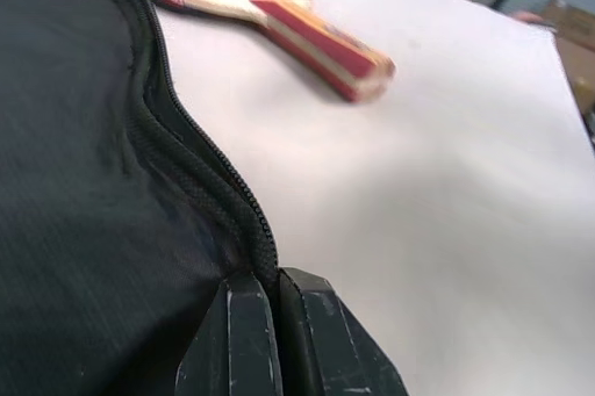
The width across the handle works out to 0.028 m.
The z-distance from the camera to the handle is 0.256 m.
